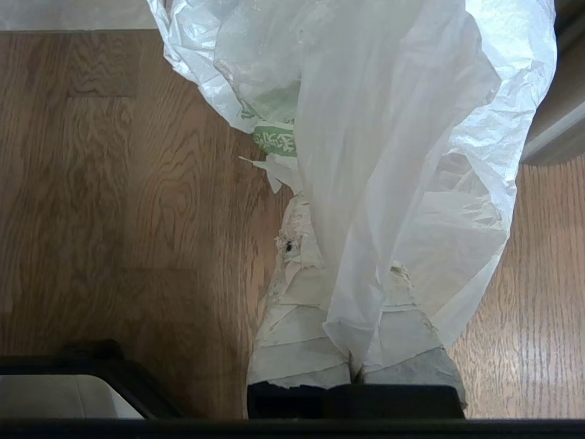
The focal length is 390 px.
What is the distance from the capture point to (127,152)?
700 millimetres

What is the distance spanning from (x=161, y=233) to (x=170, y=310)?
13.1 centimetres

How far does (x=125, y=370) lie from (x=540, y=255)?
63.4 centimetres

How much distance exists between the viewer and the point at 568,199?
64.8 cm

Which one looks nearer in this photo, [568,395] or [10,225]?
[568,395]

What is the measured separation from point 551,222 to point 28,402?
760mm

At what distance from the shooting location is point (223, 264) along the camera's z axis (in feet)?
2.156

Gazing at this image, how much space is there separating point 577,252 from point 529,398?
0.811 ft

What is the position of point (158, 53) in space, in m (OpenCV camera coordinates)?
(-0.249, -0.307, 0.727)

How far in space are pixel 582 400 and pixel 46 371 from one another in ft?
2.420

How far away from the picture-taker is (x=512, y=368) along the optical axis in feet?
1.994

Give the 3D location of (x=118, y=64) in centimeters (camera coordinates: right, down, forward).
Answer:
(-32.5, -28.8, 73.0)

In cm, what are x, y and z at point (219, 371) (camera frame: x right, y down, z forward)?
(-11.9, 24.5, 63.0)

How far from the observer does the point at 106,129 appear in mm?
709

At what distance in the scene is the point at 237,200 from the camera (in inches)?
26.54

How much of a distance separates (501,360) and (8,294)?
0.824 m

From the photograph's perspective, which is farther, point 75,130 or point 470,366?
point 75,130

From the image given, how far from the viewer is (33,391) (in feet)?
1.279

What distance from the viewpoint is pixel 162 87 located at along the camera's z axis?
71.7cm

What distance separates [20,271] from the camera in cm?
67.4

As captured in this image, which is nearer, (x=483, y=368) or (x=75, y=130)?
(x=483, y=368)
